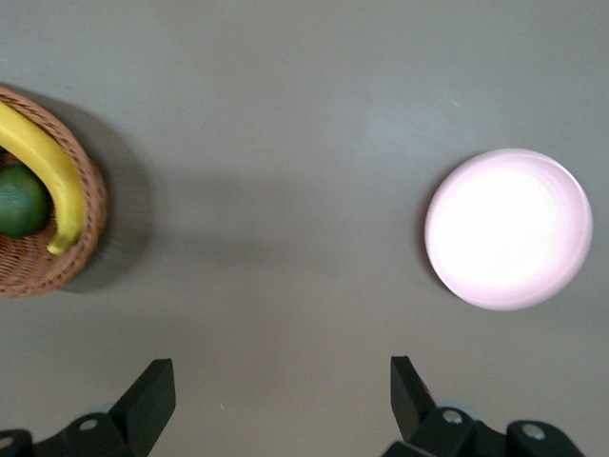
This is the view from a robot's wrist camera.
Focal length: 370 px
What distance along the pointing axis separates the jaws from the pink plate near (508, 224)? (Unit: m)
0.300 m
What distance along the pointing axis separates the jaws from the banana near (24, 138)? (Unit: m)
0.256 m
Which side would I find the banana on relative to my fingers, left or right?
left
